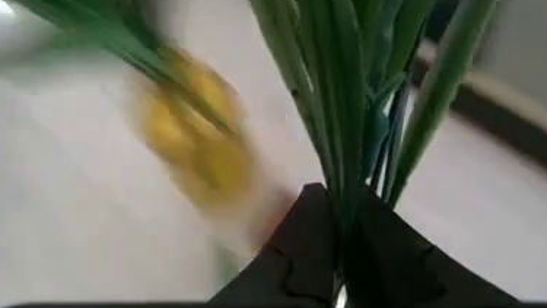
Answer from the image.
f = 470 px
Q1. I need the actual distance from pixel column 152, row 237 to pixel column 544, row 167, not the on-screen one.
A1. about 29.7 centimetres

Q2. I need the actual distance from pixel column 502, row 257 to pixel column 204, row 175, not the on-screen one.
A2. about 21.3 centimetres

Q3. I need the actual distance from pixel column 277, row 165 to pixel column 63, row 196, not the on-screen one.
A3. about 17.3 centimetres

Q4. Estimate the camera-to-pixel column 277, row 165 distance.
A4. about 37.4 centimetres

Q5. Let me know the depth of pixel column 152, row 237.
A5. about 35.7 centimetres

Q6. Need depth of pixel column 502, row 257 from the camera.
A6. about 31.7 centimetres

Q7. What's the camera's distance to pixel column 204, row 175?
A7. about 34.0 centimetres

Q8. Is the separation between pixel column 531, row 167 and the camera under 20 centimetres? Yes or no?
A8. no

